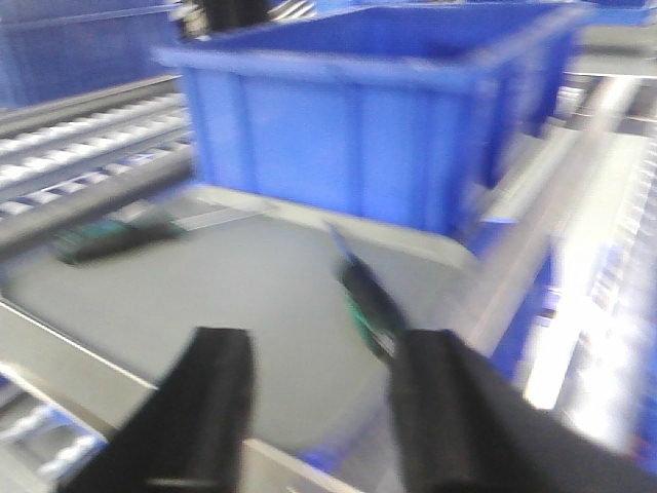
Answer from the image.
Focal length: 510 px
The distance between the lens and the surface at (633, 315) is 364mm.
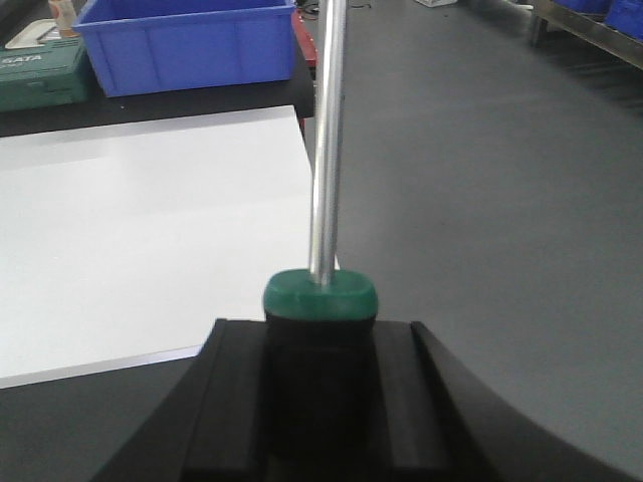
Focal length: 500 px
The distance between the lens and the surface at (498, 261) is 1804mm.
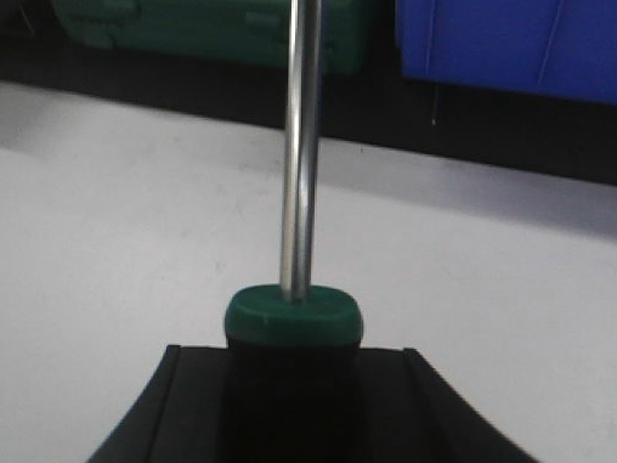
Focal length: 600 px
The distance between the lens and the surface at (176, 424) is 84mm.
